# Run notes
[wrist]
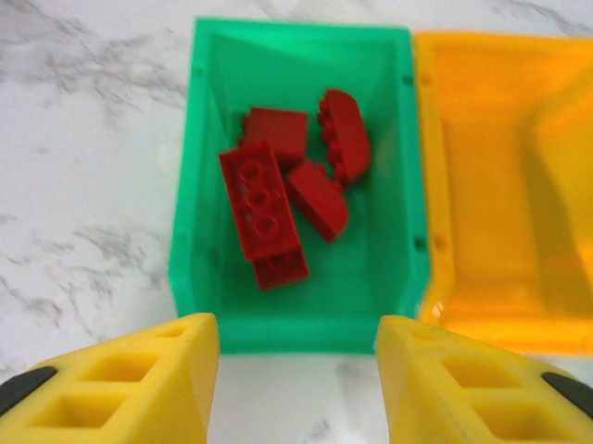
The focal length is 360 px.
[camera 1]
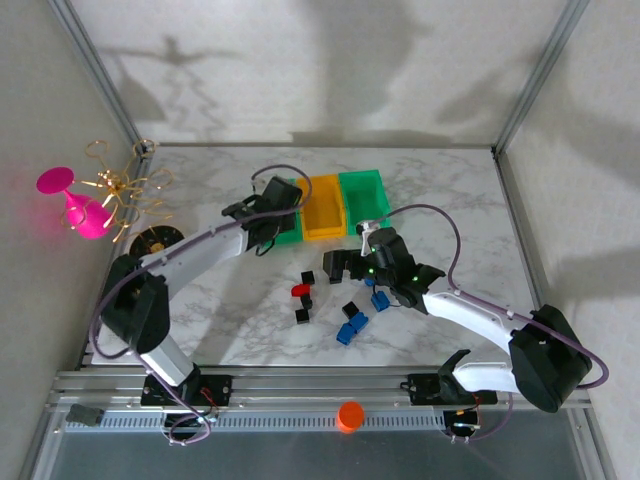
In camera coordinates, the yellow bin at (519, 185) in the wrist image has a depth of twenty-six centimetres.
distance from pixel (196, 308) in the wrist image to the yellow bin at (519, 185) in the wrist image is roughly twenty-four centimetres
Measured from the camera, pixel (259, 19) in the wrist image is twenty-nine centimetres away.
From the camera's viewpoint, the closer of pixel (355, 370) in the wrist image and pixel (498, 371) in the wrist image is pixel (498, 371) in the wrist image.
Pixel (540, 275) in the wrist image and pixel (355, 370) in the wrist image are fourteen centimetres apart.
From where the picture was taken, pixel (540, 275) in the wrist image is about twenty-five centimetres away.
